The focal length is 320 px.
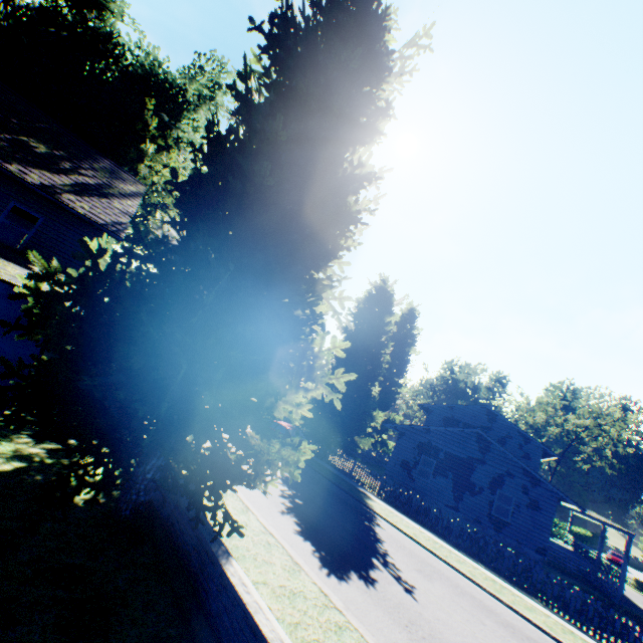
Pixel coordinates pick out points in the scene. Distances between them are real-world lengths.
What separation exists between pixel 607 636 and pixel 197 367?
18009 mm

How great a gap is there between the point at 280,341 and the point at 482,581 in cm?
1369

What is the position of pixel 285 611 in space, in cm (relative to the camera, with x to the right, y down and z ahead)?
(-67, 548, 607)

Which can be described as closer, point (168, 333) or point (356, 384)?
point (168, 333)

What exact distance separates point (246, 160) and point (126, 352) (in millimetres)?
4851

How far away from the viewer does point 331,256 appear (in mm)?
8250

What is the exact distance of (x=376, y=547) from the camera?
11.7 metres

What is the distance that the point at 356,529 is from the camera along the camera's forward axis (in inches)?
496

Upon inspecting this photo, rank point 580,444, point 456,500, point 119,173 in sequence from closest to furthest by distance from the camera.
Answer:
1. point 119,173
2. point 456,500
3. point 580,444

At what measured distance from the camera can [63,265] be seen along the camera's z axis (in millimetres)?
13336

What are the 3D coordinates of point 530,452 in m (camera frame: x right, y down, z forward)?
(18.96, 11.86, 29.09)

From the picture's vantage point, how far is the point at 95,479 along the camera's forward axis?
792cm

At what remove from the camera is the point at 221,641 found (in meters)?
4.79

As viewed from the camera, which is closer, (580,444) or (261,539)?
(261,539)

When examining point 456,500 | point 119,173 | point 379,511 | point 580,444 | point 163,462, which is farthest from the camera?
point 580,444

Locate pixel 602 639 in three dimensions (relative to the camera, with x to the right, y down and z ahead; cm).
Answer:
(1102, 1248, 1262)

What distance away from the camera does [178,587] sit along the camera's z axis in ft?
18.2

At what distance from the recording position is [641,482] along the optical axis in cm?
7869

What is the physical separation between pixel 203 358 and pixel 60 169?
14.0 m

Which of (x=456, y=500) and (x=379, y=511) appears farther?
(x=456, y=500)

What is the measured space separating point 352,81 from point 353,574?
42.9 ft

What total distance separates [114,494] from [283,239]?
7.20 meters

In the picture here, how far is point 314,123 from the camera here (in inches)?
287
